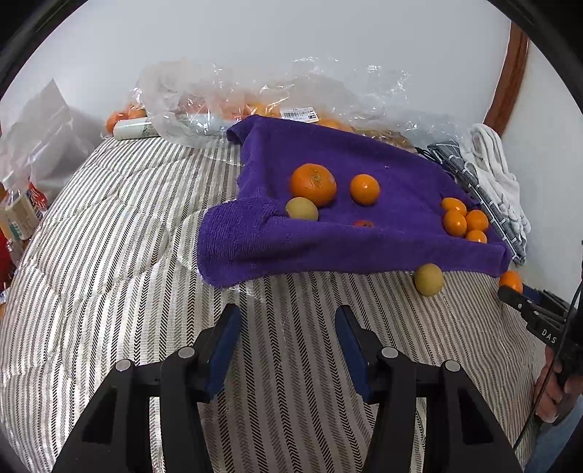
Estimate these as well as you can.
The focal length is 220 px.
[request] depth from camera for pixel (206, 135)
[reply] 25.4 cm.
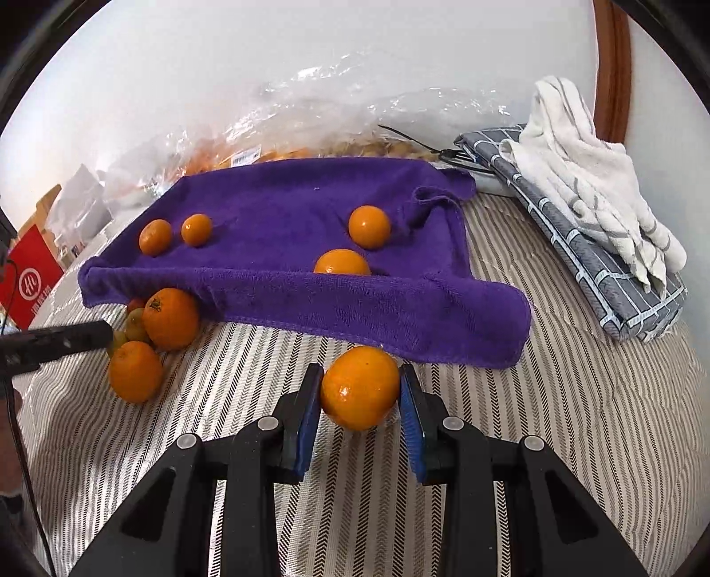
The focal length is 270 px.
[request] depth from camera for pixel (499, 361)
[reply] 13.6 cm.
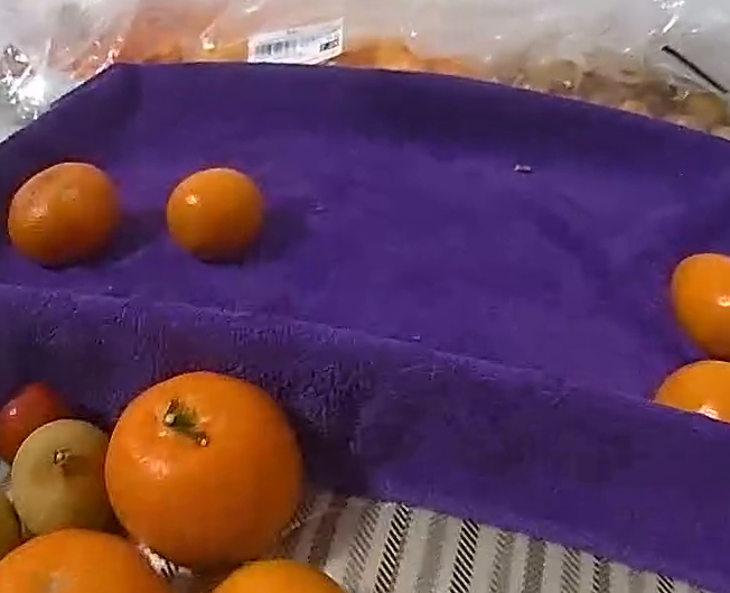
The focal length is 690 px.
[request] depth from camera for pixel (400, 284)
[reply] 22.1 cm.
